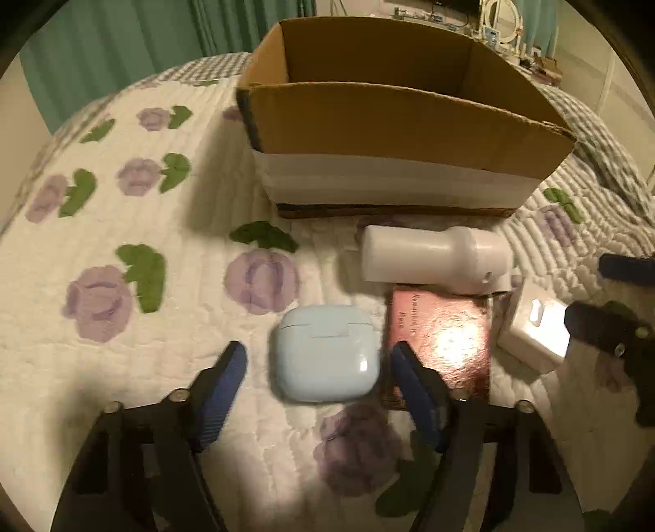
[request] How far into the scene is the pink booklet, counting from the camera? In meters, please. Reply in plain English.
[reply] The pink booklet sits 0.128 m from the camera.
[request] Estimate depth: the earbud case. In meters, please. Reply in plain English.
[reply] The distance from the camera to the earbud case is 0.110 m.
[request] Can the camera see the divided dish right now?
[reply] Nope.
